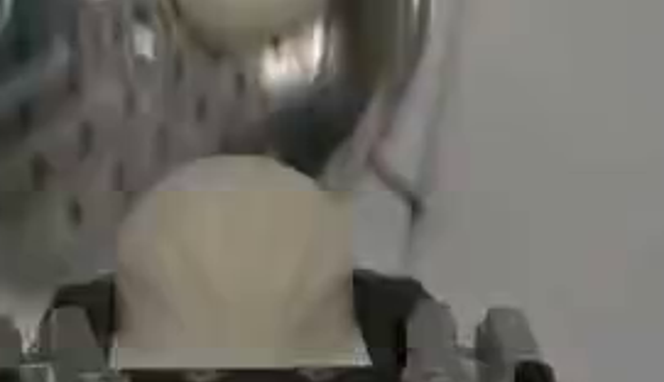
Seen from the camera, the surface at (385, 13) lies at a depth of 34.3 cm.
Looking at the surface at (650, 336) and the surface at (192, 243), the camera sits closer to the surface at (192, 243).
From the viewpoint of this photo, the surface at (116, 187) is 33.8 cm away.
